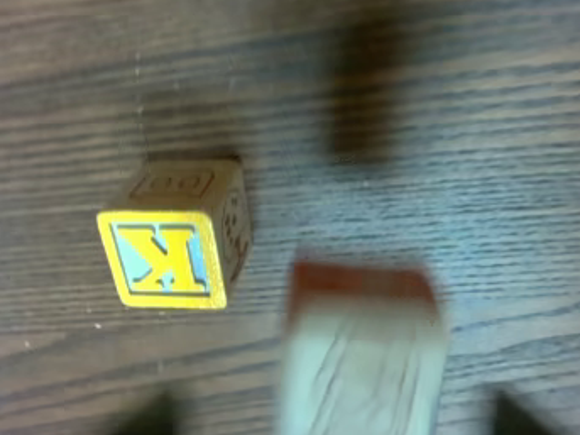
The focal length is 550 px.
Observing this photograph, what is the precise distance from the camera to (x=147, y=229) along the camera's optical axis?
137 millimetres

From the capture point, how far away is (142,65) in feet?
0.48

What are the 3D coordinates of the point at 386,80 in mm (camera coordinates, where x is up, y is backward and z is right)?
(35, -139, 25)

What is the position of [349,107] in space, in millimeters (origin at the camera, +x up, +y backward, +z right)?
(29, -144, 16)

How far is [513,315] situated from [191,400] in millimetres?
123

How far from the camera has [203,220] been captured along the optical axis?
13.3 cm

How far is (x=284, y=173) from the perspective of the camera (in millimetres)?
157

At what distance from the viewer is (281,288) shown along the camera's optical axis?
0.586 feet

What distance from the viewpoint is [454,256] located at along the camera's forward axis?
0.531 feet

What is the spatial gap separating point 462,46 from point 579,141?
41 millimetres

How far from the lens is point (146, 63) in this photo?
0.15 metres

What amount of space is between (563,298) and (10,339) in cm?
19.5

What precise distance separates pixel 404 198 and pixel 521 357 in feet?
0.24

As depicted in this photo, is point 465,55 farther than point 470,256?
No

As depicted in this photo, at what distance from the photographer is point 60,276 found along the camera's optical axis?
19.1cm

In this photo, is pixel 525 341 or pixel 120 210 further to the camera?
pixel 525 341

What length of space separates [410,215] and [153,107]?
78 millimetres

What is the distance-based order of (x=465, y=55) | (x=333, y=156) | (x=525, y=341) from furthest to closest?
(x=525, y=341) > (x=333, y=156) > (x=465, y=55)

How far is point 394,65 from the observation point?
136 mm

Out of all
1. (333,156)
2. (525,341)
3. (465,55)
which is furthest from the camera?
(525,341)

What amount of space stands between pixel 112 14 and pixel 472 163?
102 mm

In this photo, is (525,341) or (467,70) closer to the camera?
(467,70)

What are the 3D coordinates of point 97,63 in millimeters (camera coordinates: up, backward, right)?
(41, -150, -51)
